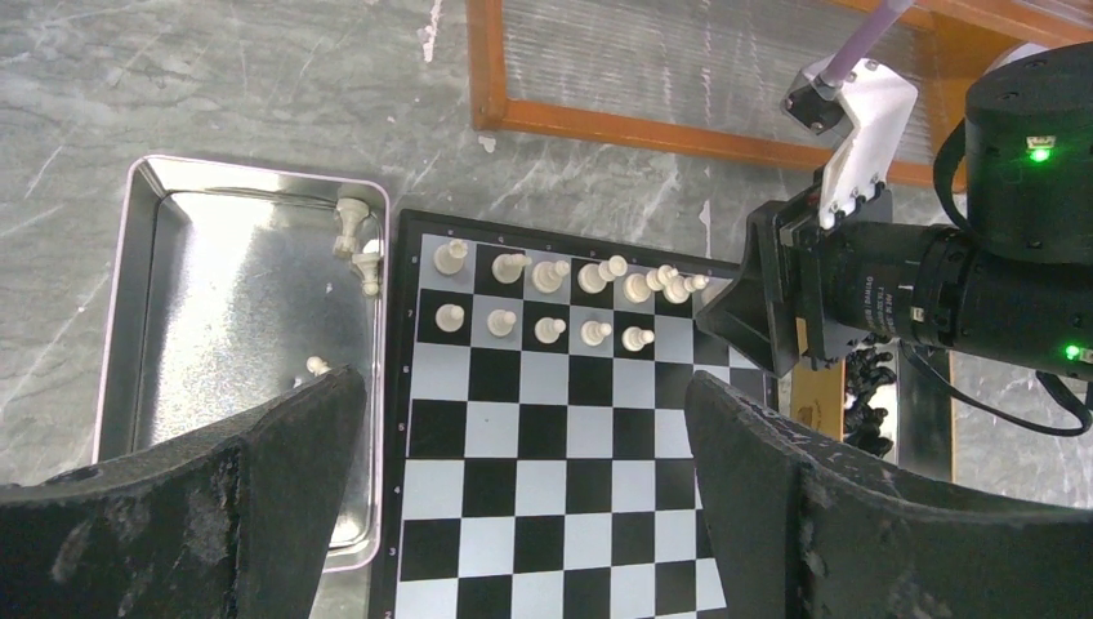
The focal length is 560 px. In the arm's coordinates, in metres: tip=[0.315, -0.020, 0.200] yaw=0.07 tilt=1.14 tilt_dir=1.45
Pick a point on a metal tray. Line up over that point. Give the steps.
Metal tray: pixel (237, 299)
Spot straight below the gripper: (414, 406)
Error right in the image: about -0.095 m
Error up in the image: about 0.054 m
Image right, in the arm's axes = (cos(yaw), sin(yaw)) = (cos(0.07), sin(0.07)) = (0.998, 0.070)
Image up, in the arm's axes = (-sin(yaw), cos(yaw)) = (-0.070, 0.998)
Move = error right * image right + error up * image up = -0.095 * (0.998, 0.070) + 0.054 * (-0.070, 0.998) = (-0.099, 0.047) m
Goal = tip + move = (0.315, -0.020) + (-0.099, 0.047) = (0.216, 0.027) m
Length of the move = sqrt((-0.099)^2 + 0.047^2) = 0.110 m
Lined up before moving (within 0.02 m)? 0.110 >= 0.02, so no
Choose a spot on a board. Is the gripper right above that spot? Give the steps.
Board: pixel (544, 525)
Spot straight below the gripper: (414, 406)
Error right in the image: about 0.080 m
Error up in the image: about -0.067 m
Image right, in the arm's axes = (cos(yaw), sin(yaw)) = (cos(0.07), sin(0.07)) = (0.998, 0.070)
Image up, in the arm's axes = (-sin(yaw), cos(yaw)) = (-0.070, 0.998)
Move = error right * image right + error up * image up = 0.080 * (0.998, 0.070) + (-0.067) * (-0.070, 0.998) = (0.085, -0.061) m
Goal = tip + move = (0.315, -0.020) + (0.085, -0.061) = (0.400, -0.081) m
Length of the move = sqrt(0.085^2 + (-0.061)^2) = 0.105 m
Lined up (within 0.02 m)? 0.105 >= 0.02, so no
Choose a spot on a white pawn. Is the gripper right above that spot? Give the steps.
White pawn: pixel (639, 335)
Spot straight below the gripper: (414, 406)
Error right in the image: about 0.142 m
Error up in the image: about 0.049 m
Image right, in the arm's axes = (cos(yaw), sin(yaw)) = (cos(0.07), sin(0.07)) = (0.998, 0.070)
Image up, in the arm's axes = (-sin(yaw), cos(yaw)) = (-0.070, 0.998)
Move = error right * image right + error up * image up = 0.142 * (0.998, 0.070) + 0.049 * (-0.070, 0.998) = (0.138, 0.059) m
Goal = tip + move = (0.315, -0.020) + (0.138, 0.059) = (0.453, 0.039) m
Length of the move = sqrt(0.138^2 + 0.059^2) = 0.150 m
Lined up (within 0.02 m)? 0.150 >= 0.02, so no
